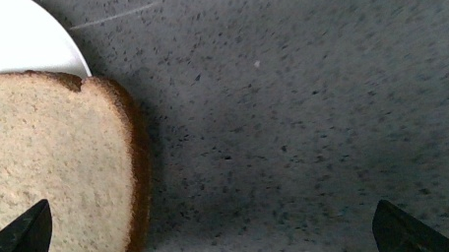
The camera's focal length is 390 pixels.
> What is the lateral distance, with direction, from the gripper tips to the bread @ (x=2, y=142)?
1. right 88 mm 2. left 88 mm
2.
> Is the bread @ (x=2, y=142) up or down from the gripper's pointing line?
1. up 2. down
2.
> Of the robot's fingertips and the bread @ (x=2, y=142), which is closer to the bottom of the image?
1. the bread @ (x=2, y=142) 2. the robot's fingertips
2.
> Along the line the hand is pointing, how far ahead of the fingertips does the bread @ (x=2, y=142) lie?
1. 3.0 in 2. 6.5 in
1.
